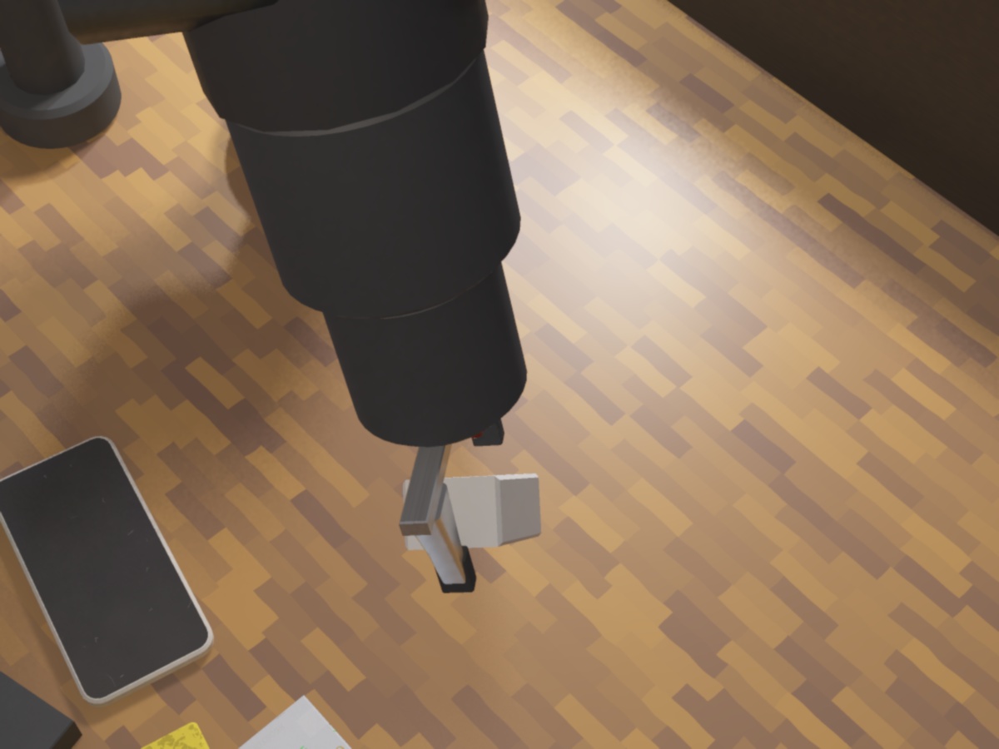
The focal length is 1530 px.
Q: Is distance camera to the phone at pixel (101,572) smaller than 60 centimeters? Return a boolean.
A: False
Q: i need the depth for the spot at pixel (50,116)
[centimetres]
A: 94.4
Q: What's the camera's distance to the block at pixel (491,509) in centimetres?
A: 49.0
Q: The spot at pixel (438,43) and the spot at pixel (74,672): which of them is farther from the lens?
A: spot at pixel (74,672)
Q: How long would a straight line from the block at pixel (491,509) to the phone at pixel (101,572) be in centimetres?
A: 37.8
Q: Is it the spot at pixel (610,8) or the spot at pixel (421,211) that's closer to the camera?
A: spot at pixel (421,211)
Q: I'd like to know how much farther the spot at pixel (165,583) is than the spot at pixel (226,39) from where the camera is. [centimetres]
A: 42.2
